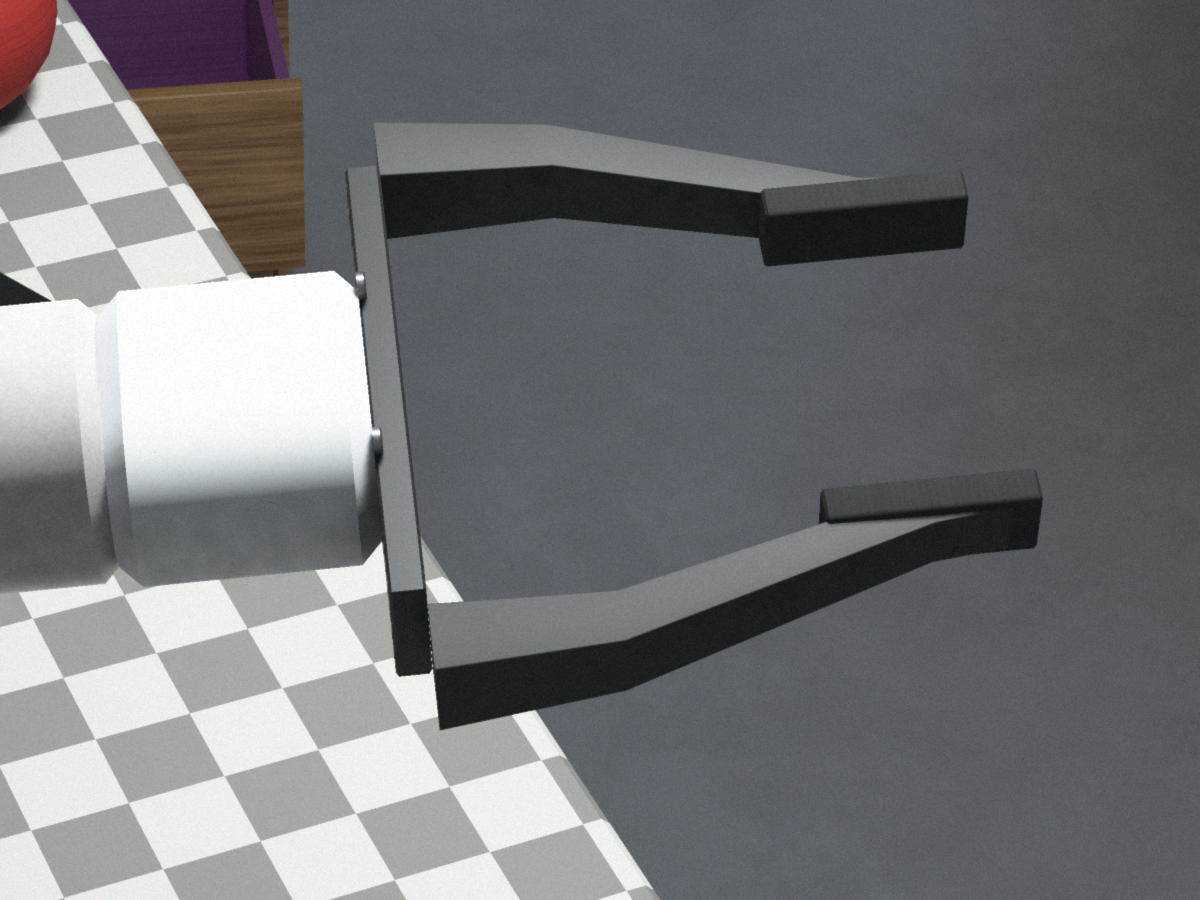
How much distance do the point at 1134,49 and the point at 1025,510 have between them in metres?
2.166

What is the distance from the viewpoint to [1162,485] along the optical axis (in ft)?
7.630

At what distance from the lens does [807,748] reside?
2.123 metres

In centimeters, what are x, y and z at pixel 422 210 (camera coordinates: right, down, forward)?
(-3.1, -4.2, 66.0)

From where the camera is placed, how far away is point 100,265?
36.72 inches

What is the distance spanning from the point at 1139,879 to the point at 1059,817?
6.2 cm

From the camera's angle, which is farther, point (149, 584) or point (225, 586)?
point (225, 586)

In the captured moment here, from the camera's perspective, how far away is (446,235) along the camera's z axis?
2.510 metres

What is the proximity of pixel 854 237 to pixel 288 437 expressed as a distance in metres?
0.113

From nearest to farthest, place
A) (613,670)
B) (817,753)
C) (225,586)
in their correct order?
(613,670)
(225,586)
(817,753)

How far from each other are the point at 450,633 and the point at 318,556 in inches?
1.39

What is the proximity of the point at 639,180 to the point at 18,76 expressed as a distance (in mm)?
348

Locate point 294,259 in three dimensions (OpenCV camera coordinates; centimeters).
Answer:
(-18.1, -11.3, 221.2)

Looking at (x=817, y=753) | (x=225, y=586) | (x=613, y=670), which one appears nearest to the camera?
(x=613, y=670)

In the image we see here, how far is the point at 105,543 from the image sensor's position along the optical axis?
61.1 centimetres

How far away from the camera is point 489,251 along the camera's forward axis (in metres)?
2.497

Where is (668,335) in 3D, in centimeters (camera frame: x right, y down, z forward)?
(4.5, -7.5, 243.0)

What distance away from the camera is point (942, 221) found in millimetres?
653

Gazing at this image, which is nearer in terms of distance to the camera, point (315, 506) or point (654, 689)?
point (315, 506)

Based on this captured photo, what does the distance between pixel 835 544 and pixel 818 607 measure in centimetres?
1.2

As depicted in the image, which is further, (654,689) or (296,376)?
(654,689)

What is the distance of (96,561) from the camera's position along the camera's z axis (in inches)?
24.09

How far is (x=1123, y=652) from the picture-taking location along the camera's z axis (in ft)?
7.216
